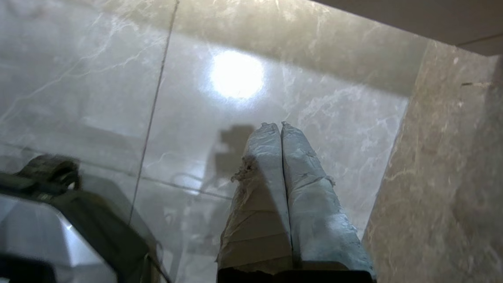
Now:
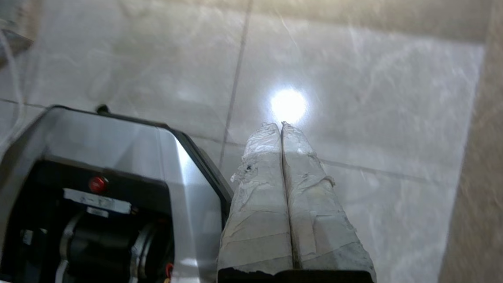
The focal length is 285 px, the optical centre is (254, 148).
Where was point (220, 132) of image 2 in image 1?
[135, 165]
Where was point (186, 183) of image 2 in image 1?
[74, 262]
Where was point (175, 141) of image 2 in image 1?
[60, 218]
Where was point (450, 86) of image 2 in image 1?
[373, 136]
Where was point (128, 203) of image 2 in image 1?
[7, 279]
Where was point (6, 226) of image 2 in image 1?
out of view
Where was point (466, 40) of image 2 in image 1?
[394, 91]
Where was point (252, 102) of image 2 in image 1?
[171, 136]
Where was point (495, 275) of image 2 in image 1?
out of view
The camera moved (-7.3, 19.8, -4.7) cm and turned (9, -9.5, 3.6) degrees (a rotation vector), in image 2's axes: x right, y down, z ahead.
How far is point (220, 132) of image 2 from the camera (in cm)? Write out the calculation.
Same point in image 1: (135, 165)
Lens distortion: small
With the camera's turn undone = (135, 165) rotated by (-9, 9.5, -3.6) degrees = (188, 215)
Shift in y = 215 - 132 = 83 px
Pixels from centre = 215 - 148 = 67 px
Depth = (focal length * move down - pixels from centre * move ahead) / shift = (285 * 19.8 - 67 * (-4.7)) / 83 = (5643 - (-314.9)) / 83 = 5957.9 / 83 = 71.8 cm
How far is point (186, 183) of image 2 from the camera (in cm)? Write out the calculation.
Same point in image 1: (74, 262)
Lens distortion: small
With the camera's turn undone = (74, 262) rotated by (-9, 9.5, -3.6) degrees = (132, 315)
Shift in y = 315 - 183 = 132 px
Pixels from centre = 315 - 148 = 167 px
Depth = (focal length * move down - pixels from centre * move ahead) / shift = (285 * 19.8 - 167 * (-4.7)) / 132 = (5643 - (-784.9)) / 132 = 6427.9 / 132 = 48.7 cm
